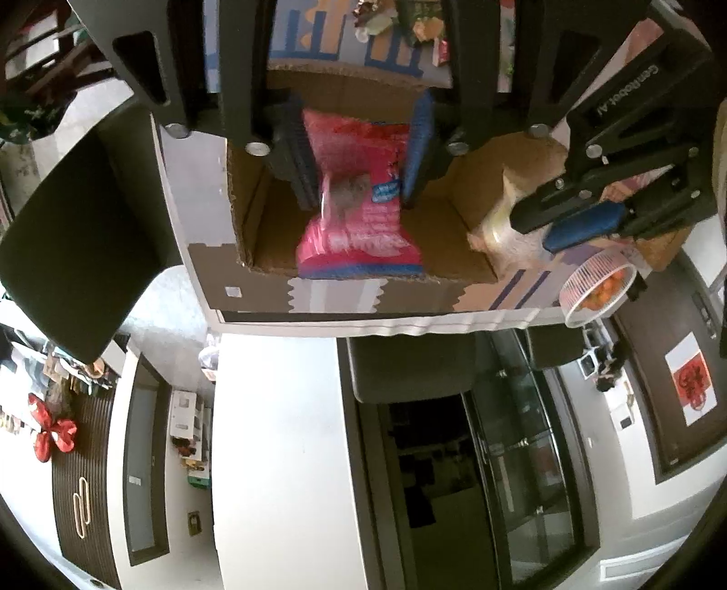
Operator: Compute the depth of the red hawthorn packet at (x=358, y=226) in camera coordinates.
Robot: ~0.113 meters
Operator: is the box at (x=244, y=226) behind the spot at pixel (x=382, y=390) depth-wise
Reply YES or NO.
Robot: NO
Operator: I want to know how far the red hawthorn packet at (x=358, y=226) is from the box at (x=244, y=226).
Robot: ~0.111 meters
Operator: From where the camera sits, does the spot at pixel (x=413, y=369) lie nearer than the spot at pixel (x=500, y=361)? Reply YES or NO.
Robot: YES
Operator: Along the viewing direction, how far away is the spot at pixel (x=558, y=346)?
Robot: ~0.753 meters
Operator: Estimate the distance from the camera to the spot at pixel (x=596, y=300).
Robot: ~0.535 meters
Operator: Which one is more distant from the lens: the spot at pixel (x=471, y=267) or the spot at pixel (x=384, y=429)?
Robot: The spot at pixel (x=384, y=429)
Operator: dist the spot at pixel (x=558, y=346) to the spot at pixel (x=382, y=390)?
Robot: ~0.626 meters
